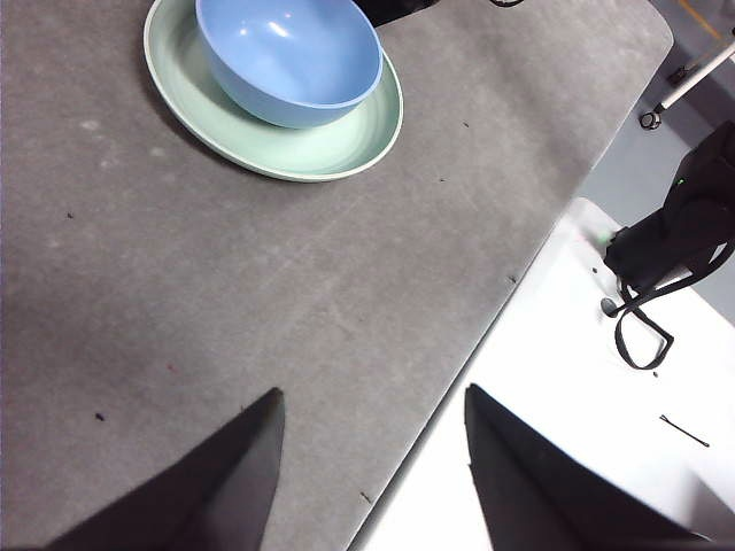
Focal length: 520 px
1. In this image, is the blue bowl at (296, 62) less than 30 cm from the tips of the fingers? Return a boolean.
false
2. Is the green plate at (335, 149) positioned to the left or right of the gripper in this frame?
left
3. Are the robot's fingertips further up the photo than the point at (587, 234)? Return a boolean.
false
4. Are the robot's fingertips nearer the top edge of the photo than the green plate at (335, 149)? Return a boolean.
false
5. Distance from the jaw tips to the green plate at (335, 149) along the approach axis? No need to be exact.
33 cm
